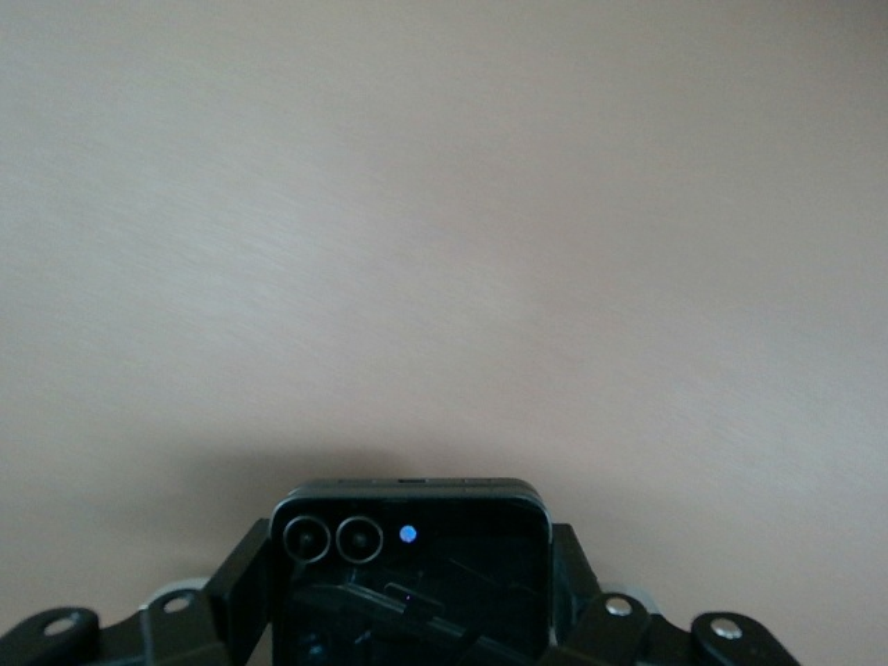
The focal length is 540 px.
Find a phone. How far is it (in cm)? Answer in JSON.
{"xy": [396, 572], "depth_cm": 13.0}
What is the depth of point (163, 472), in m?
0.174
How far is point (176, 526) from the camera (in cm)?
17.4
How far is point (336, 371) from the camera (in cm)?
18.4
